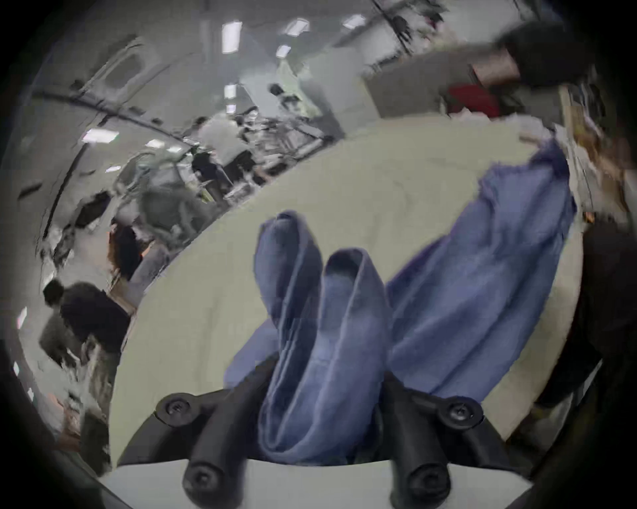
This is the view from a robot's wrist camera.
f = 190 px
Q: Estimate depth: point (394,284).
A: 0.177 metres
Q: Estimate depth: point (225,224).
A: 0.777 metres
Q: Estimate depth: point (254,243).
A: 0.442 metres
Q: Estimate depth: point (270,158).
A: 3.539 metres
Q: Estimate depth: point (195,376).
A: 0.214 metres
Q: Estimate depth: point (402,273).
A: 0.181 metres
